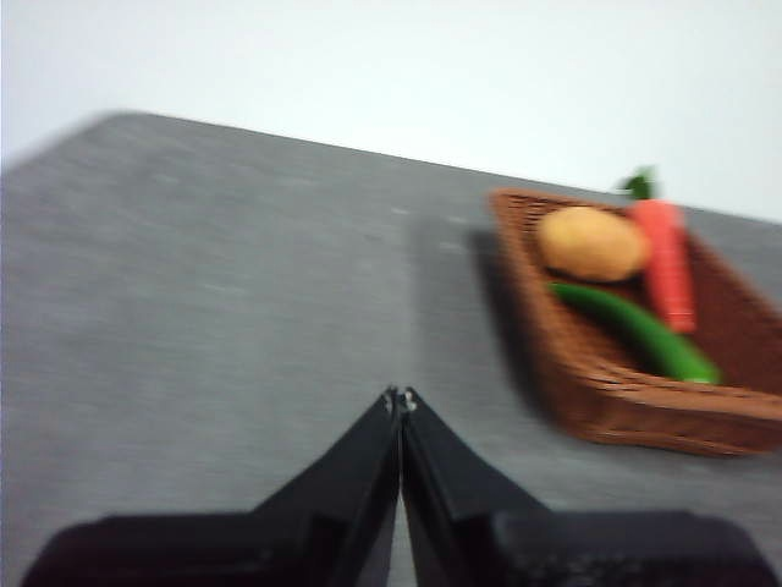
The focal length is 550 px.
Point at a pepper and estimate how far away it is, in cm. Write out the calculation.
Location: (635, 332)
Endpoints: (626, 343), (649, 312)
Apparent size = √((649 − 626)² + (343 − 312)²) = 39 px
Actual size ≈ 2.8 cm
Distance from the camera = focal length × actual size / apparent size = 550 × 2.8 / 39 = 39.5 cm
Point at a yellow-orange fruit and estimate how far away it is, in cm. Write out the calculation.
Location: (593, 242)
Endpoints: (534, 236), (648, 250)
Apparent size = √((648 − 534)² + (250 − 236)²) = 115 px
Actual size ≈ 9.7 cm
Distance from the camera = focal length × actual size / apparent size = 550 × 9.7 / 115 = 46.4 cm
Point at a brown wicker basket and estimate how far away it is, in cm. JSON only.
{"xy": [574, 355], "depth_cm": 28.9}
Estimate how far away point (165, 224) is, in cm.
44.6
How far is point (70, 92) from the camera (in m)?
0.67
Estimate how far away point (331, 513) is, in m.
0.08
